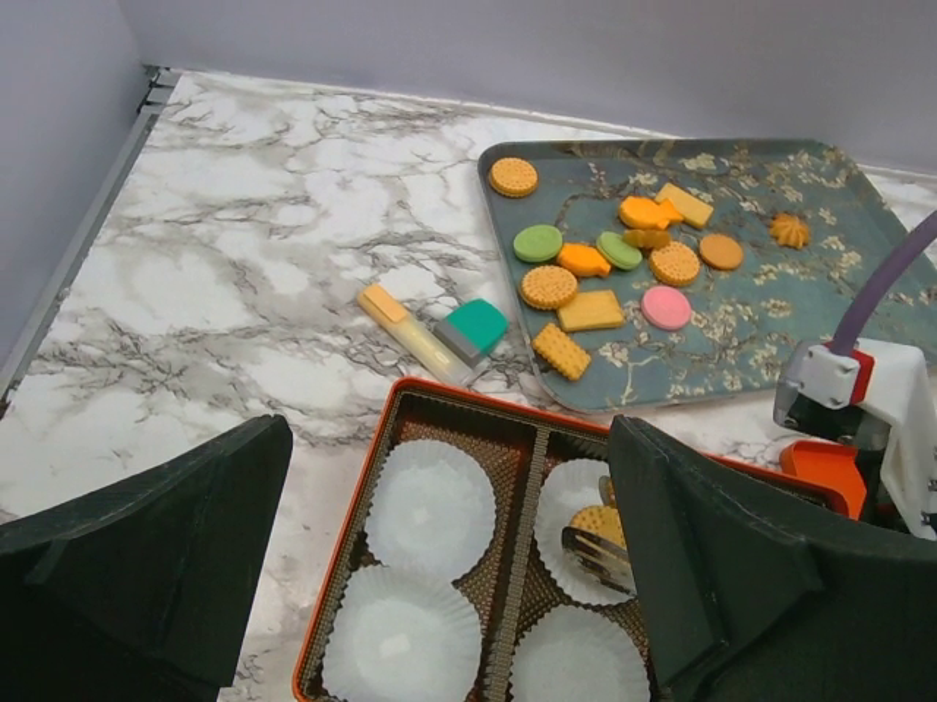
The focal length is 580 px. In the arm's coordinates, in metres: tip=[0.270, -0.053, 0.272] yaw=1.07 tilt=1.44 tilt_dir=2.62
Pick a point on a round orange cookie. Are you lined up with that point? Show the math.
Round orange cookie: pixel (675, 263)
Spot straight below the gripper: (406, 602)
Offset right in the image ≈ 0.230 m
Offset up in the image ≈ 0.295 m
Image right, in the arm's axes = (cos(yaw), sin(yaw)) = (cos(1.07), sin(1.07)) = (0.480, 0.877)
Image up, in the arm's axes = (-sin(yaw), cos(yaw)) = (-0.877, 0.480)
Move = offset right * image right + offset up * image up = 0.230 * (0.480, 0.877) + 0.295 * (-0.877, 0.480) = (-0.148, 0.343) m
New position = tip + move = (0.270, -0.053) + (-0.148, 0.343) = (0.122, 0.290) m
Length of the move = sqrt((-0.148)^2 + 0.343^2) = 0.374 m
Lined up (within 0.02 m)? 0.374 >= 0.02, so no
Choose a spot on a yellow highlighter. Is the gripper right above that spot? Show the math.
Yellow highlighter: pixel (375, 300)
Spot straight below the gripper: (406, 602)
Offset right in the image ≈ -0.039 m
Offset up in the image ≈ 0.228 m
Image right, in the arm's axes = (cos(yaw), sin(yaw)) = (cos(1.07), sin(1.07)) = (0.480, 0.877)
Image up, in the arm's axes = (-sin(yaw), cos(yaw)) = (-0.877, 0.480)
Move = offset right * image right + offset up * image up = -0.039 * (0.480, 0.877) + 0.228 * (-0.877, 0.480) = (-0.219, 0.075) m
New position = tip + move = (0.270, -0.053) + (-0.219, 0.075) = (0.051, 0.022) m
Length of the move = sqrt((-0.219)^2 + 0.075^2) = 0.231 m
Lined up (within 0.02 m)? 0.231 >= 0.02, so no
